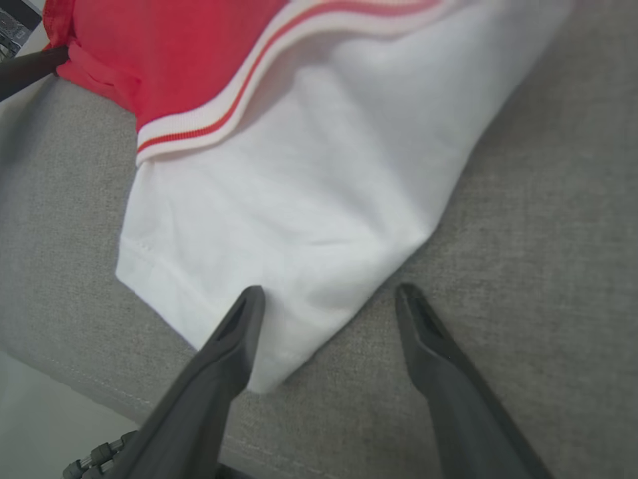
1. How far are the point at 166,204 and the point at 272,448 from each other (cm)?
Roughly 11.2cm
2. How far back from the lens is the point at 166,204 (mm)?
Roughly 153mm
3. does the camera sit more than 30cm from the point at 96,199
No
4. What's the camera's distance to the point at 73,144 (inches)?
Roughly 9.2in
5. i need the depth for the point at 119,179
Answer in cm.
Roughly 19.1cm
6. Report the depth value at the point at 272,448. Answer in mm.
Roughly 104mm
